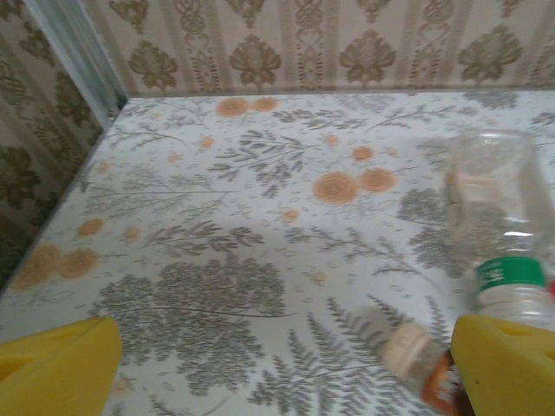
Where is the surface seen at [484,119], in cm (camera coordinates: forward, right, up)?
(36.3, 22.1, 9.7)

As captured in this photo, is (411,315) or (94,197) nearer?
(411,315)

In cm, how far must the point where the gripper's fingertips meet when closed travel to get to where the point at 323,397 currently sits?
15.1

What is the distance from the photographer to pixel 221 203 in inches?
12.76

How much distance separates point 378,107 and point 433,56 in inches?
3.83

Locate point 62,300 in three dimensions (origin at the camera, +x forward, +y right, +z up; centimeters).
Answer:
(27.6, -17.9, -7.6)

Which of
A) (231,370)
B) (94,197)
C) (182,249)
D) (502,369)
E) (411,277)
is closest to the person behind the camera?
(502,369)

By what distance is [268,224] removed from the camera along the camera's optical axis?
0.303 meters

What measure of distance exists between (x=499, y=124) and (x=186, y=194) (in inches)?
13.21

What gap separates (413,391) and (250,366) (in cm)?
10.7

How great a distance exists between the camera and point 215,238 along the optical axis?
0.982ft

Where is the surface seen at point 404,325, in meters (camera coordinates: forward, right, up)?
(0.213, 0.079, -0.074)

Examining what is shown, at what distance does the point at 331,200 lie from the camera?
31.3 centimetres

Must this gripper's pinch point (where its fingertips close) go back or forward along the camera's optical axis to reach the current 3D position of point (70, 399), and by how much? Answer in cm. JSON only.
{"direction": "back", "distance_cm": 2.0}

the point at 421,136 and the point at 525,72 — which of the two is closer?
the point at 421,136

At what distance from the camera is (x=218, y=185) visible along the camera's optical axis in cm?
33.9

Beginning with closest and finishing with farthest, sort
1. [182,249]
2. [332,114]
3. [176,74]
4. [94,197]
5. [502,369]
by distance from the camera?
[502,369], [182,249], [94,197], [332,114], [176,74]

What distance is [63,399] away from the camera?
2.80 inches

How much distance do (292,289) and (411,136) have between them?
0.211m

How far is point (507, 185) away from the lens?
0.789ft

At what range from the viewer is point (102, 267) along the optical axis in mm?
292

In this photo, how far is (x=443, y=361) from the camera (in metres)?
0.188

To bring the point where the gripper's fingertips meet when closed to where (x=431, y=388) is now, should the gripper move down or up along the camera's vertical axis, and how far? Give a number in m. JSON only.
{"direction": "down", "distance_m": 0.065}

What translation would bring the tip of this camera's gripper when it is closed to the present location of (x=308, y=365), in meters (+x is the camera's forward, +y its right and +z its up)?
(0.134, 0.017, -0.072)

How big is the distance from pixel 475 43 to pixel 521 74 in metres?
0.077

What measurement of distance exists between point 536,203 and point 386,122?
0.178 meters

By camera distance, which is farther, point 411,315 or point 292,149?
point 292,149
